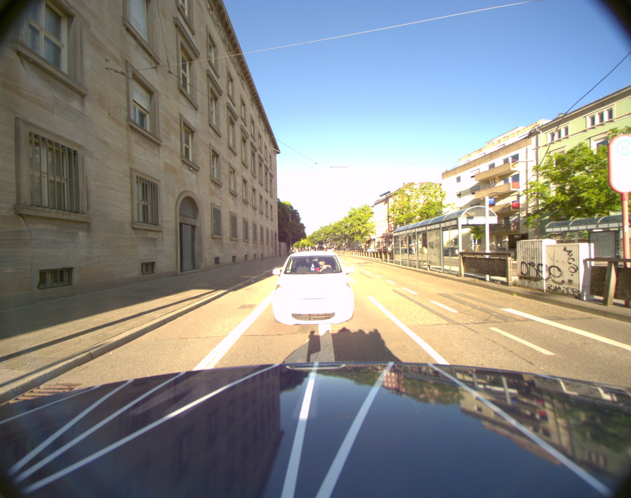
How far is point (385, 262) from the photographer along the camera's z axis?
806 inches

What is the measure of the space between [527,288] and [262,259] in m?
26.7

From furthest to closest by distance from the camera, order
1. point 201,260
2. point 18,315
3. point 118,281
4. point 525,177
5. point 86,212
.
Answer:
point 525,177
point 201,260
point 118,281
point 86,212
point 18,315

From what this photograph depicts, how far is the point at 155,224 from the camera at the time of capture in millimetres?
10154

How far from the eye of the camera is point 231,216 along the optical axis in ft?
62.3

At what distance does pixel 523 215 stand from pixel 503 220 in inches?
103

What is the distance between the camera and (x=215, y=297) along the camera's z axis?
7751mm

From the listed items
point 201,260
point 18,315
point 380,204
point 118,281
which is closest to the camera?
point 18,315

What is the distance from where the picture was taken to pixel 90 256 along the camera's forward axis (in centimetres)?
728

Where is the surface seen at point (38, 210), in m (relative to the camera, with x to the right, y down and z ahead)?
(-7.73, -1.14, 6.16)

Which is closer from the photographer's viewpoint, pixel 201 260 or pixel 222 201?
pixel 201 260

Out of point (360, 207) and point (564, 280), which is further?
point (360, 207)

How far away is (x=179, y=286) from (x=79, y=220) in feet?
12.9

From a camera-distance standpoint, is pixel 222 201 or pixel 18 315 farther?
pixel 222 201

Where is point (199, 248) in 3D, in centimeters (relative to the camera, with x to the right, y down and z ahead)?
(-744, -16, 1410)

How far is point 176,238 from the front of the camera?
37.9 ft

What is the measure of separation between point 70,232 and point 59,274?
1284mm

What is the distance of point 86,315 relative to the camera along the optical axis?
5.44m

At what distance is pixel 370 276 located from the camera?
40.9ft

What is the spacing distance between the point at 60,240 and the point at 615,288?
13.8m

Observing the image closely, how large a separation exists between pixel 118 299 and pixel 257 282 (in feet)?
18.4

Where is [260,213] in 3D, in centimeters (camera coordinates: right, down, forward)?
(-731, -498, 2904)

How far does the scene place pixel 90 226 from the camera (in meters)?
7.27
